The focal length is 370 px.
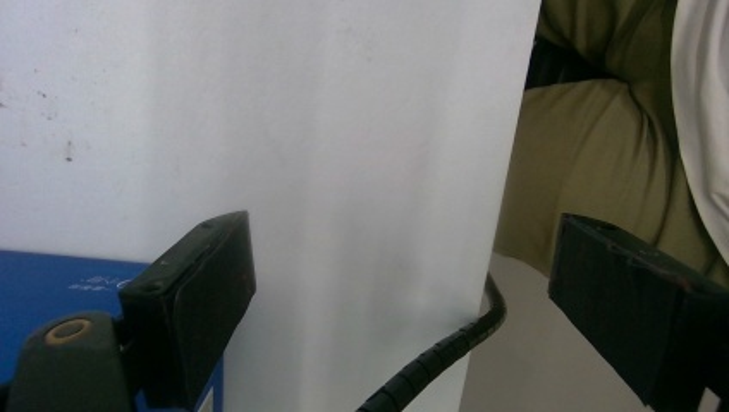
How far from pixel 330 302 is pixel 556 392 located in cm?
102.0

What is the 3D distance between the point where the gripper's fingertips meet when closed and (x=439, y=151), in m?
0.086

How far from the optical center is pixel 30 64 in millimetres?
177

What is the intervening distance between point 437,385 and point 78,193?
0.713 ft

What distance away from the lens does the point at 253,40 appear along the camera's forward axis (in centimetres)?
17.6

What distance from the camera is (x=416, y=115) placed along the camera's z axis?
0.184m

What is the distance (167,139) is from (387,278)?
13.2 centimetres

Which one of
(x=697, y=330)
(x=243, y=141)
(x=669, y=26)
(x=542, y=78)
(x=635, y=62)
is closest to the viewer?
(x=697, y=330)

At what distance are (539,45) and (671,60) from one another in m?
0.136

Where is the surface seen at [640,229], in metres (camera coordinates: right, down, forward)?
(0.207, 0.017, 0.278)

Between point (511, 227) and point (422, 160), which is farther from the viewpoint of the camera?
point (511, 227)

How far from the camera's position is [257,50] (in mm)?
177

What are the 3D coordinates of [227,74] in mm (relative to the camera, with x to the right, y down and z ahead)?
(-66, -64, 179)

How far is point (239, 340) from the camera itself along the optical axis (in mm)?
203

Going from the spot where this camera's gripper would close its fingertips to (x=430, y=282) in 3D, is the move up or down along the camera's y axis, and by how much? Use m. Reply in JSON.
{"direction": "down", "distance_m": 0.033}

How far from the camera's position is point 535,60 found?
0.387 meters

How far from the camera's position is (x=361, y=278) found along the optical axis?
7.80 inches

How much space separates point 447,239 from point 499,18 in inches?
4.36

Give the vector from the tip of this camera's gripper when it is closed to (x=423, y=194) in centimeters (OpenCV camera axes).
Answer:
(2.0, -1.4, 7.7)

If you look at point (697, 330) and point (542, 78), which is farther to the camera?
point (542, 78)

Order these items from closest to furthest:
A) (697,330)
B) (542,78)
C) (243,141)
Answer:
(697,330) → (243,141) → (542,78)

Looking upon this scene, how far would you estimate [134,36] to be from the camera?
0.175 meters

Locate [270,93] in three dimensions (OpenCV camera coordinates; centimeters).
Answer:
(-4.6, -5.5, 18.1)

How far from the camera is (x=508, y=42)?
17.9 centimetres

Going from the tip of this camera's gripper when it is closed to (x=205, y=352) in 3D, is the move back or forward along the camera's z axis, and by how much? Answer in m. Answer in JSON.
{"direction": "back", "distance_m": 0.038}

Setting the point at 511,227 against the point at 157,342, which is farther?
the point at 511,227

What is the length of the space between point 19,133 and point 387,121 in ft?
0.594
